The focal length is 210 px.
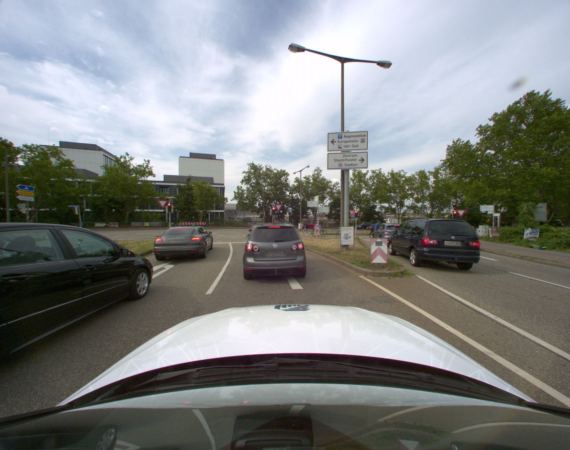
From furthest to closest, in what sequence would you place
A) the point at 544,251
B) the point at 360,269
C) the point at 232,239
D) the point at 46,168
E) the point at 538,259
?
the point at 46,168, the point at 232,239, the point at 544,251, the point at 538,259, the point at 360,269

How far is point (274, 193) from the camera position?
137ft

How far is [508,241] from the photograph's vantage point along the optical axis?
17.1m

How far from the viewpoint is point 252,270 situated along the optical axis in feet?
17.8

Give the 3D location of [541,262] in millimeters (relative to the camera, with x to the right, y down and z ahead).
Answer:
(11153, 1674, 9404)

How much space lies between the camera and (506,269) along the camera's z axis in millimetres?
7419

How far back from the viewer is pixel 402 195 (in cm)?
5432

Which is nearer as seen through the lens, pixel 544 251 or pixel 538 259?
pixel 538 259

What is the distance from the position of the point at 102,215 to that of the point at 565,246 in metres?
54.0

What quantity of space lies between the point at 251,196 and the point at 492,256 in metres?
37.9

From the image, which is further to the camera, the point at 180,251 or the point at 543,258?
the point at 543,258

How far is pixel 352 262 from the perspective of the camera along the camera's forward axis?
716 centimetres

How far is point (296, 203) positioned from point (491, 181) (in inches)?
1285

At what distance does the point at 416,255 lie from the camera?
7353 millimetres

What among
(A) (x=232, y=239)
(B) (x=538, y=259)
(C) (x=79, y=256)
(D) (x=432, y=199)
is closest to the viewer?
(C) (x=79, y=256)

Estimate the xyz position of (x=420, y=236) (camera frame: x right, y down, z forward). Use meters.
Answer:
(4.40, 0.43, 7.14)

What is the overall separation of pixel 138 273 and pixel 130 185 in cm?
3945

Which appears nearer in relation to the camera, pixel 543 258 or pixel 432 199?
pixel 543 258

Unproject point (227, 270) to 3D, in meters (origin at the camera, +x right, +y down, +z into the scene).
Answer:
(-2.02, 1.49, 6.96)

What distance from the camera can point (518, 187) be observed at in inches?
1245

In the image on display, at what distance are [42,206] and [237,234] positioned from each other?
1363 inches

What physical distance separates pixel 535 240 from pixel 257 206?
3875 cm

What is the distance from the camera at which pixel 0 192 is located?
2921cm
